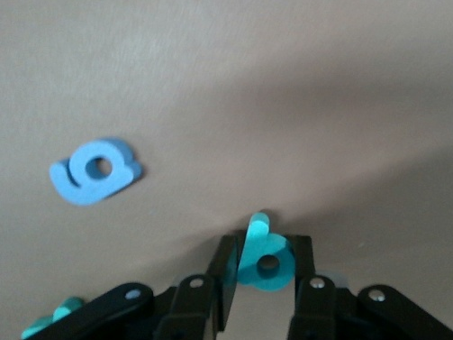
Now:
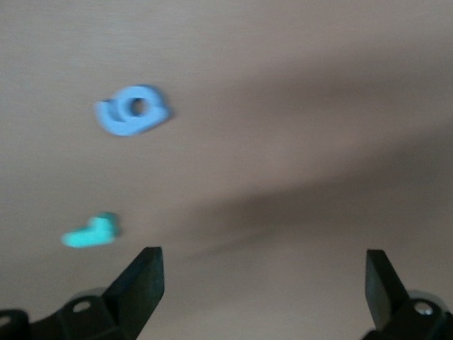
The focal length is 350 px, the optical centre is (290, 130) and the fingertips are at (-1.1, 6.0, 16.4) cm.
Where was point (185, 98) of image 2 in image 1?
[160, 151]
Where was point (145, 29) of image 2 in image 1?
[105, 68]
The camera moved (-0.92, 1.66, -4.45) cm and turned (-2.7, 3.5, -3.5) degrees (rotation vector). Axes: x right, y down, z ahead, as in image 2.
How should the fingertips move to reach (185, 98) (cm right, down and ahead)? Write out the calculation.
Match in image 1: (160, 151)
Lens distortion: small
With the camera's turn undone = (160, 151) rotated by (2.7, -3.5, 3.5) degrees = (135, 126)
Parallax in x = 135 - 185 = -50 px
Pixels from centre = 135 - 290 = -155 px
Depth = (focal length * move right - pixels from centre * move ahead) / parallax = (350 * (-0.92) - (-155) * (-4.45)) / (-50) = (-322 - 689.75) / (-50) = -1011.75 / (-50) = 20.2 cm
Right of the camera = (x - centre x) * depth / focal length = (185 - 290) * 20.2 / 350 = -6.1 cm
Down from the camera = (y - centre y) * depth / focal length = (98 - 130) * 20.2 / 350 = -1.8 cm
From the fingertips = (right, down, depth) - fingertips = (-6.1, -1.8, 20.2) - (-1.1, 6.0, 16.4) = (-5.0, -7.8, 3.8) cm
Would closing now pinch that exact spot? no
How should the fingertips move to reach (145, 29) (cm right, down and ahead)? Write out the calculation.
Match in image 1: (105, 68)
Lens distortion: small
With the camera's turn undone = (105, 68) rotated by (2.7, -3.5, 3.5) degrees = (79, 36)
Parallax in x = 79 - 145 = -66 px
Pixels from centre = 79 - 290 = -211 px
Depth = (focal length * move right - pixels from centre * move ahead) / parallax = (350 * (-0.92) - (-211) * (-4.45)) / (-66) = (-322 - 938.95) / (-66) = -1260.95 / (-66) = 19.1 cm
Right of the camera = (x - centre x) * depth / focal length = (145 - 290) * 19.1 / 350 = -7.9 cm
Down from the camera = (y - centre y) * depth / focal length = (29 - 130) * 19.1 / 350 = -5.5 cm
From the fingertips = (right, down, depth) - fingertips = (-7.9, -5.5, 19.1) - (-1.1, 6.0, 16.4) = (-6.8, -11.5, 2.7) cm
Would closing now pinch that exact spot? no
